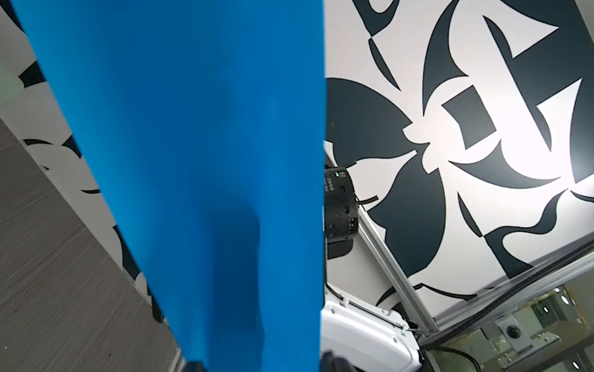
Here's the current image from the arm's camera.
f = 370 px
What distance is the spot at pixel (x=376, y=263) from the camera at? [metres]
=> 0.79 metres
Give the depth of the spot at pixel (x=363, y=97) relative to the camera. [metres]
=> 0.70 metres
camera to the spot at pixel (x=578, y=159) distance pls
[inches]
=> 29 inches
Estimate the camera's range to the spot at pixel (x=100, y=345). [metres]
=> 0.59 metres
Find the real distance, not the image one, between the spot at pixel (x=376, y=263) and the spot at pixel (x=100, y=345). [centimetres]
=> 53 centimetres
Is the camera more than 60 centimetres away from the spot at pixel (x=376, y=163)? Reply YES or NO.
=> YES
